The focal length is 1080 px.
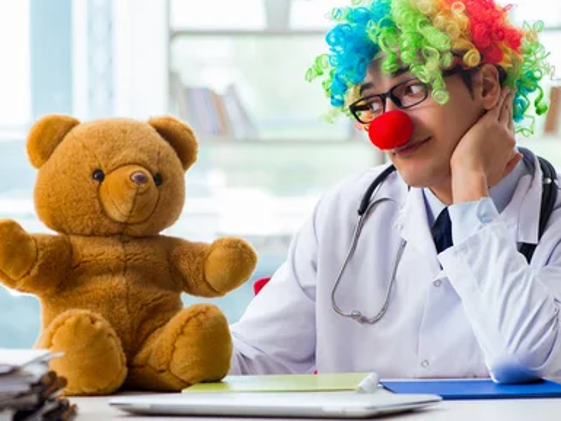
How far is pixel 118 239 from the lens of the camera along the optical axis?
56.9 inches

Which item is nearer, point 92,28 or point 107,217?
point 107,217

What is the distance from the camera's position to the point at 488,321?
163cm

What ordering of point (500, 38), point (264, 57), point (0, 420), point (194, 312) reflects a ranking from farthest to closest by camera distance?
point (264, 57)
point (500, 38)
point (194, 312)
point (0, 420)

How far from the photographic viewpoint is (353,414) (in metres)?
1.14

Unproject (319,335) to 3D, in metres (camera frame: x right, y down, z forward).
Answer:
(0.07, 0.22, 1.92)

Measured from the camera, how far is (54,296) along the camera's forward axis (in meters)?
1.42

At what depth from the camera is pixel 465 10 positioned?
1759 mm

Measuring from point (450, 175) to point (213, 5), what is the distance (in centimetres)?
246

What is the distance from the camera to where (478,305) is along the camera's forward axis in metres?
1.65

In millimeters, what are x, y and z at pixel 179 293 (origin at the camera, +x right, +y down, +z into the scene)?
(-138, 114, 1478)

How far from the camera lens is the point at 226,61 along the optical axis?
4095mm

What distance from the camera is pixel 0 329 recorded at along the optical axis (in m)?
4.71

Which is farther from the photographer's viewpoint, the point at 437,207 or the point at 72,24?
the point at 72,24

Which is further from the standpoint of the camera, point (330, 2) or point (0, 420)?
point (330, 2)

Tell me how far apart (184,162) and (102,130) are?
14 centimetres

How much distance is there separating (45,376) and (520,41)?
41.2 inches

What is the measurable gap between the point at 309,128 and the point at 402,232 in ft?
7.41

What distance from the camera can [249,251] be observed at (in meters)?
1.48

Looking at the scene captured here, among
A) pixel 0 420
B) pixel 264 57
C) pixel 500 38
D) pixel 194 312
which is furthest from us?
pixel 264 57

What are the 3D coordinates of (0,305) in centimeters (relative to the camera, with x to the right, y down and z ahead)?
(-125, 42, 477)

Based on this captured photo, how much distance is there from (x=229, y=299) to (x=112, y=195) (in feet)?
9.85

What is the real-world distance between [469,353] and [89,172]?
758 mm
